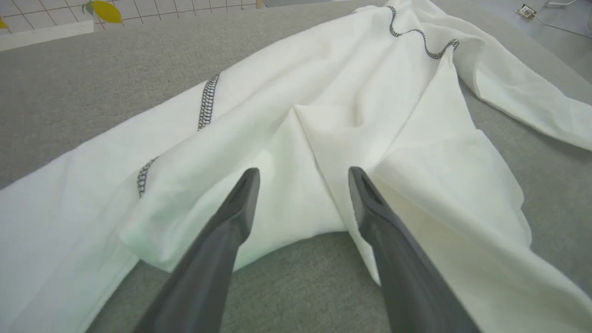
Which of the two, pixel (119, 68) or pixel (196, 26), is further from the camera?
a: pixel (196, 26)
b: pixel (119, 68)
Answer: a
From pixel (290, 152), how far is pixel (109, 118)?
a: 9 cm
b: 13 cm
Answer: b
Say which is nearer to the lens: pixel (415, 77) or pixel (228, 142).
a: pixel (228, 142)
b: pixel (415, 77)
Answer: a
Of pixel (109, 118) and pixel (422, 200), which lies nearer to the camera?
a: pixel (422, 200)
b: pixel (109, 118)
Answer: a
